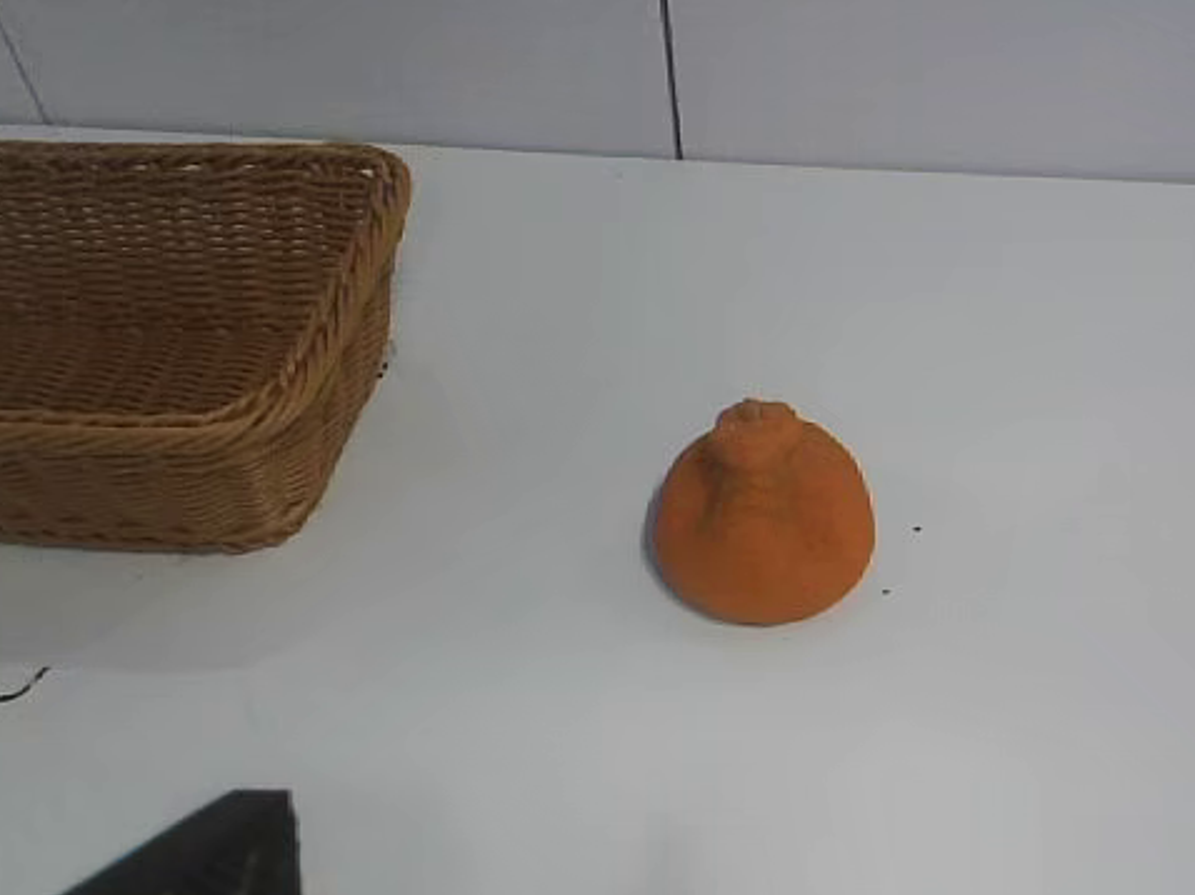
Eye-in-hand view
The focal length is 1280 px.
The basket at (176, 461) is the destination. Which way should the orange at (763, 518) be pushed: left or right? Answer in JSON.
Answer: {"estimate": "left"}
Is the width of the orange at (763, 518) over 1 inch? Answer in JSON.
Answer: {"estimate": true}
